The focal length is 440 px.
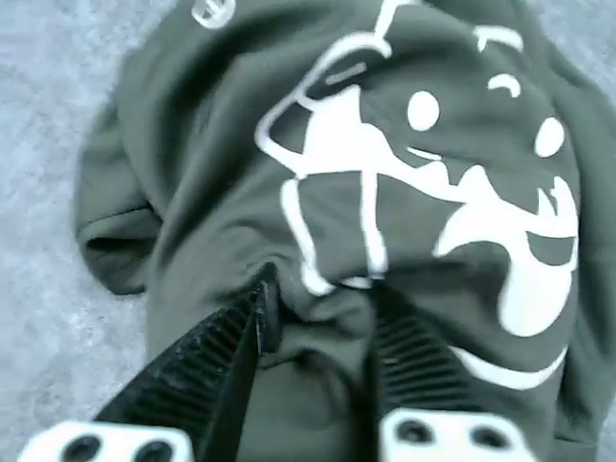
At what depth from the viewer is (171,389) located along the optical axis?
0.294ft

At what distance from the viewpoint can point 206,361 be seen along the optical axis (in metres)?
0.10

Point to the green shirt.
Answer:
(413, 145)

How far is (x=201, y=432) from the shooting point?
0.08 meters

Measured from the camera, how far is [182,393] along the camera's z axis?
89 mm

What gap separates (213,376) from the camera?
3.70 inches
